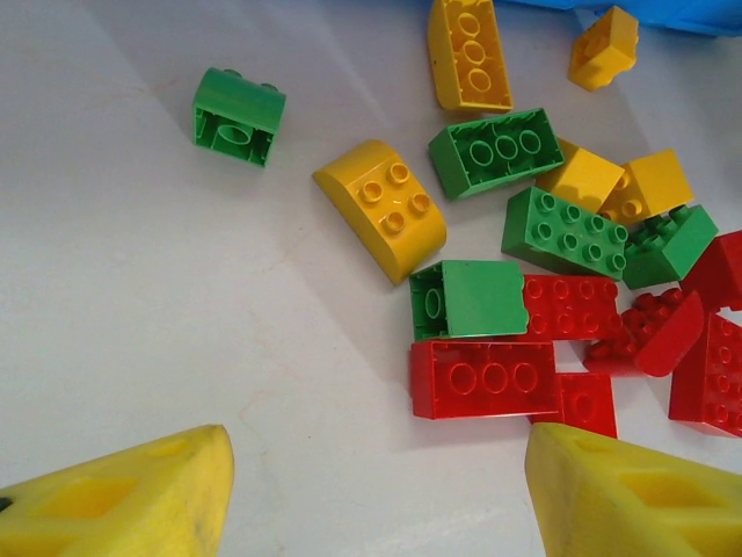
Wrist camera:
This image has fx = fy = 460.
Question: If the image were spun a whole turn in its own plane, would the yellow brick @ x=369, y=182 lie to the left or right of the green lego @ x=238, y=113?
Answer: right

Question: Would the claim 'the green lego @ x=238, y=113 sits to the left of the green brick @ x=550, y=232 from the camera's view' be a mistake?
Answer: no

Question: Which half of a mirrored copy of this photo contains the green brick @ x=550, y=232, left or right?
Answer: left

